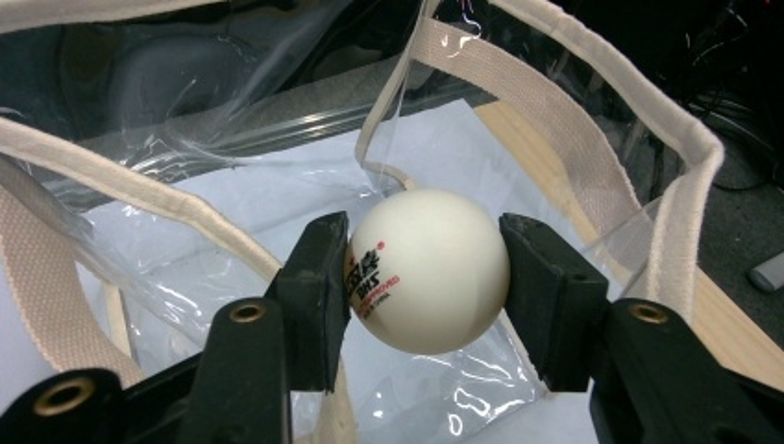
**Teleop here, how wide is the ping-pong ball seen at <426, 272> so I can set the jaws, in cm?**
Best guess: 3.6 centimeters.

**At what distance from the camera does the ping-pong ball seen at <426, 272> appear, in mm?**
Close to 83 millimeters.

